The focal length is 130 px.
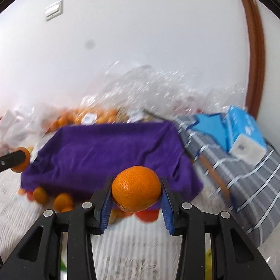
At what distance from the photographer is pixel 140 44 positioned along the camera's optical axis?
0.374m

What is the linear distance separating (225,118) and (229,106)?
0.371ft

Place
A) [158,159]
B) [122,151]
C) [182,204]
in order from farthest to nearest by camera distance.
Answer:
[122,151]
[158,159]
[182,204]

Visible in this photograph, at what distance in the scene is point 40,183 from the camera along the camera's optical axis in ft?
0.628

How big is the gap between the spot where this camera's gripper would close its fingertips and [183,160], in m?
0.126

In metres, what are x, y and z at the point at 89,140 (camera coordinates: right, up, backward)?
(-0.138, -0.001, -0.346)

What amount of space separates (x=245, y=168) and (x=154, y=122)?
24.8 centimetres

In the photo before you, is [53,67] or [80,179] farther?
[53,67]

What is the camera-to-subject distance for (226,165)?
0.615 feet

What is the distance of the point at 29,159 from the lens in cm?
13.7

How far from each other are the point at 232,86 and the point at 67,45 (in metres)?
0.677

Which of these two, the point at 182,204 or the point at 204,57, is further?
the point at 204,57

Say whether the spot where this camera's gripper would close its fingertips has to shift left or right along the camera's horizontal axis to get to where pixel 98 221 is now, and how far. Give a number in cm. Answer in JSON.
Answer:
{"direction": "left", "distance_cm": 2.2}

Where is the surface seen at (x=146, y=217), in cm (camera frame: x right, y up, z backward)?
(1.0, -11.7, -17.8)

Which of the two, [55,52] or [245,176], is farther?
[55,52]

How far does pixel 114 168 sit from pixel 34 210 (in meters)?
0.197

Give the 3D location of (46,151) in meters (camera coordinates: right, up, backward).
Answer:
(-0.241, -0.027, -0.281)

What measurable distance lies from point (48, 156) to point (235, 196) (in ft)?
1.331

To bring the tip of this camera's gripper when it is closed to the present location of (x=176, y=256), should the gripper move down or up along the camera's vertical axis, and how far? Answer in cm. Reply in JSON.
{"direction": "down", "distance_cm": 11.1}

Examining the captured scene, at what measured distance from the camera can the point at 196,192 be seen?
20.0 centimetres

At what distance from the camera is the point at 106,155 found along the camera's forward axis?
292mm

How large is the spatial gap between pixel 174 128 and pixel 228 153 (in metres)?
0.143

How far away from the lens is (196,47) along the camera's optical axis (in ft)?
1.183

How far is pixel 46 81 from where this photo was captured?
439 millimetres

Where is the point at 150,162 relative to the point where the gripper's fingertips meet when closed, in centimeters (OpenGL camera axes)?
(2.3, -0.2, -14.0)

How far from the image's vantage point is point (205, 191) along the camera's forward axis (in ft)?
0.667

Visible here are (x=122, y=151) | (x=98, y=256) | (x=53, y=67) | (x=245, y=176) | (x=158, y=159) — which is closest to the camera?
(x=98, y=256)
